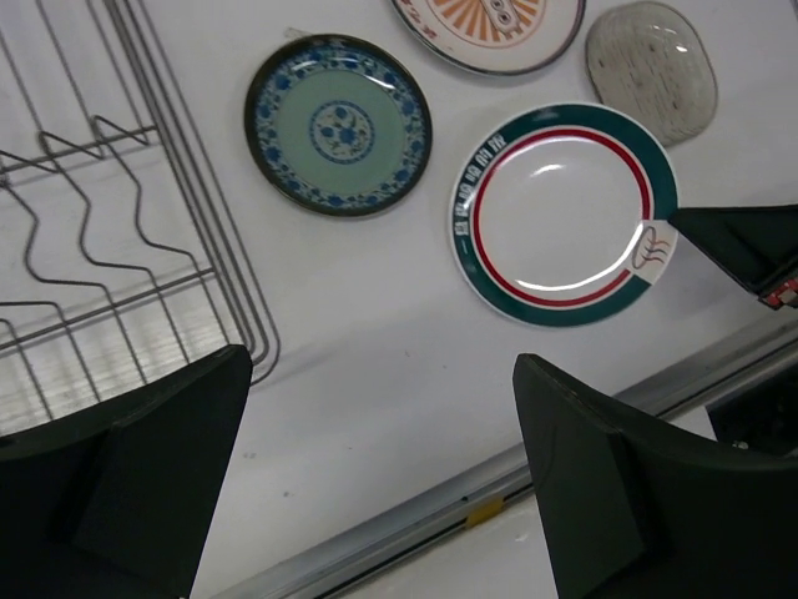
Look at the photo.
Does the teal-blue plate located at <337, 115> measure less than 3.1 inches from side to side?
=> No.
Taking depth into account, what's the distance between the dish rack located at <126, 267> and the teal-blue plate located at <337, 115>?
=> Straight line: 20.1 centimetres.
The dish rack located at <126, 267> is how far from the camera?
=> Roughly 35.3 centimetres from the viewpoint.
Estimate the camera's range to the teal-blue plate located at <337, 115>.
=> Its depth is about 40.1 centimetres.
